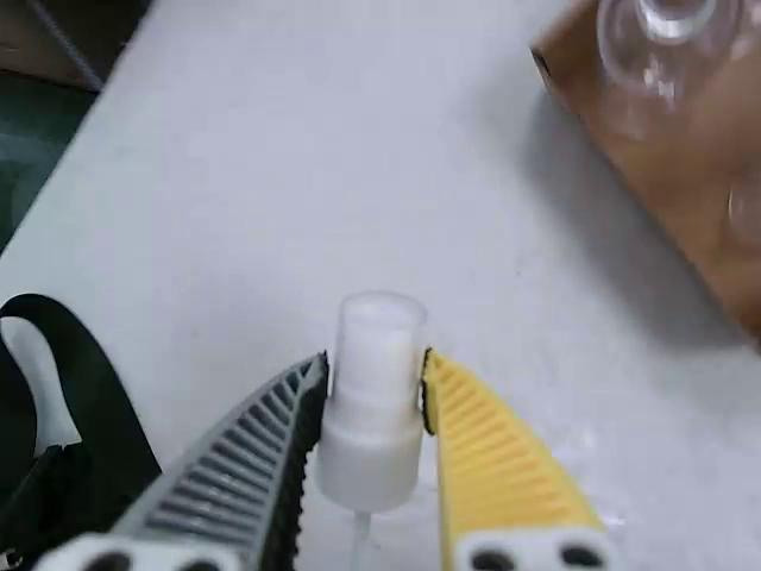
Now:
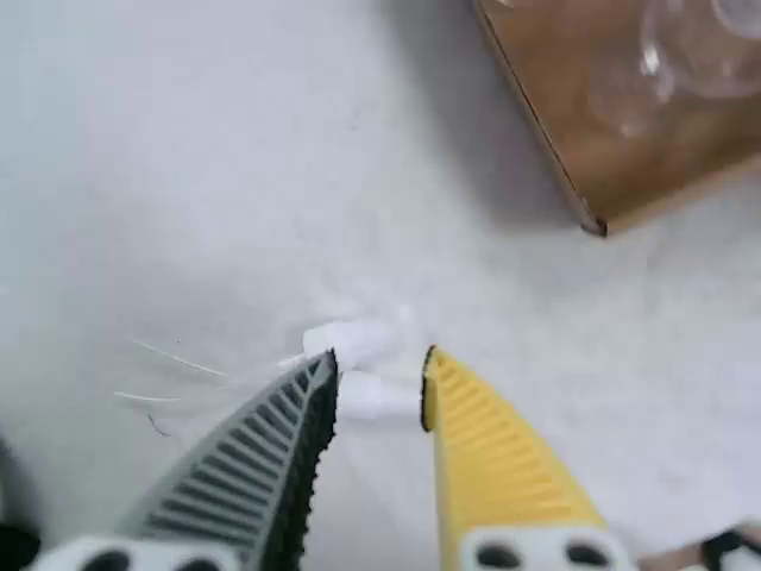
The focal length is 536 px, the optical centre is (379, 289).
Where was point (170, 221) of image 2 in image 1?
[334, 345]
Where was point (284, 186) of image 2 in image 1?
[428, 289]
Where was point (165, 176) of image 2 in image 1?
[320, 307]
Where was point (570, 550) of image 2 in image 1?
on the gripper
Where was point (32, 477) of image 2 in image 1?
out of view
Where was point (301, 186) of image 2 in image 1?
[443, 286]
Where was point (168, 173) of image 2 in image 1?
[321, 304]
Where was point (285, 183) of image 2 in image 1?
[428, 287]
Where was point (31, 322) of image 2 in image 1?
hidden
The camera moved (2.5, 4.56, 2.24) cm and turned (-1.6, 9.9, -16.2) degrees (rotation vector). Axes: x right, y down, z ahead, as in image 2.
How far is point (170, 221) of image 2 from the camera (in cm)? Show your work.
Match in image 1: (334, 345)
Lens distortion: small
Corrected for the turn = (334, 345) rotated by (1.6, -9.9, 16.2) degrees = (227, 303)
Disparity in y = 303 - 221 = 82 px
Pixels from centre = 303 - 289 = 14 px
Depth = (focal length × move down - pixels from centre × move ahead) / disparity = (536 × 4.56 - 14 × 2.24) / 82 = (2444.16 - 31.36) / 82 = 2412.8 / 82 = 29.4 cm
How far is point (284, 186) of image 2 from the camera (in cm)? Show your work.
Match in image 1: (428, 289)
Lens distortion: small
Corrected for the turn = (428, 289) rotated by (1.6, -9.9, 16.2) degrees = (337, 275)
Disparity in y = 275 - 186 = 89 px
Pixels from centre = 275 - 289 = -14 px
Depth = (focal length × move down - pixels from centre × move ahead) / disparity = (536 × 4.56 - (-14) × 2.24) / 89 = (2444.16 - (-31.36)) / 89 = 2475.52 / 89 = 27.8 cm
